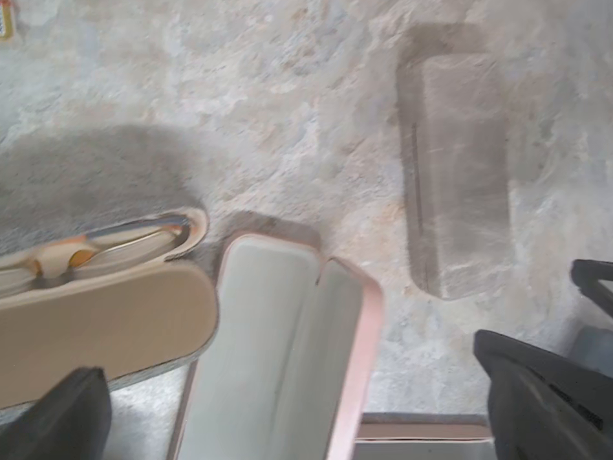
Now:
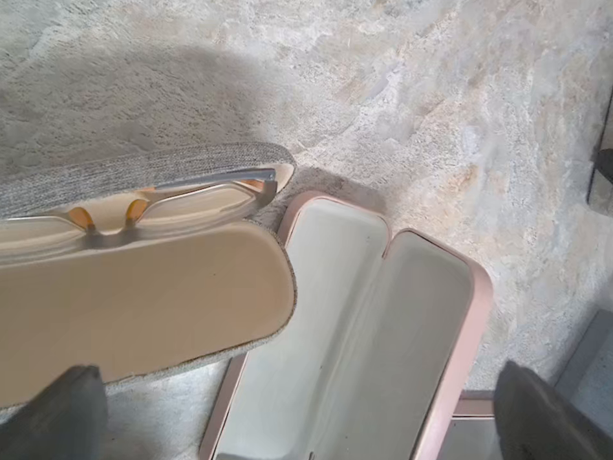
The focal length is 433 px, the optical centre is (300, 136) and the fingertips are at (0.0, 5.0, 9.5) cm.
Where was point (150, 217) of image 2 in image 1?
[93, 264]
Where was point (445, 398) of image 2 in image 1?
[349, 406]
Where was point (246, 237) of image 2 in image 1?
[181, 274]
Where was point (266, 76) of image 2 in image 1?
[193, 140]
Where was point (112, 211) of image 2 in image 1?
[58, 260]
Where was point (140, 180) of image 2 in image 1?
[65, 231]
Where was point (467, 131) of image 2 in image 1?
[394, 164]
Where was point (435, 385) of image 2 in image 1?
[339, 394]
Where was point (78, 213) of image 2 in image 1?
[33, 263]
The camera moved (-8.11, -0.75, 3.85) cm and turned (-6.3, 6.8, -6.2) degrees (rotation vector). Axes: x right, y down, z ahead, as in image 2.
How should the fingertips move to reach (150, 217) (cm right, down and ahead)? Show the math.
Match in image 1: (93, 264)
Lens distortion: small
Corrected for the turn = (93, 264) rotated by (6.3, -6.8, 6.2) degrees = (21, 194)
Disparity in x = 21 - 150 = -129 px
Pixels from centre = 21 - 300 = -279 px
Depth = (focal length × move right - pixels from centre × move ahead) / disparity = (433 × (-8.11) - (-279) × 3.85) / (-129) = (-3511.63 - (-1074.15)) / (-129) = -2437.48 / (-129) = 18.9 cm
Right of the camera ≈ -6.5 cm
Down from the camera ≈ 3.3 cm
Offset = (right, down, depth) - fingertips = (-6.5, 3.3, 18.9) - (0.0, 5.0, 9.5) = (-6.5, -1.7, 9.4) cm
If I closed now, would that point be between the fingertips? no
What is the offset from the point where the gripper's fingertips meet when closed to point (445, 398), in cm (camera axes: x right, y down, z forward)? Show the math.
Match in image 1: (349, 406)
Lens distortion: small
Corrected for the turn = (349, 406) rotated by (6.3, -6.8, 6.2) degrees = (271, 344)
Disparity in x = 271 - 445 = -174 px
Pixels from centre = 271 - 300 = -29 px
Depth = (focal length × move right - pixels from centre × move ahead) / disparity = (433 × (-8.11) - (-29) × 3.85) / (-174) = (-3511.63 - (-111.65)) / (-174) = -3399.98 / (-174) = 19.5 cm
Right of the camera ≈ 6.6 cm
Down from the camera ≈ 11.0 cm
Offset = (right, down, depth) - fingertips = (6.6, 11.0, 19.5) - (0.0, 5.0, 9.5) = (6.6, 6.0, 10.0) cm
If I closed now, would that point be between the fingertips? no
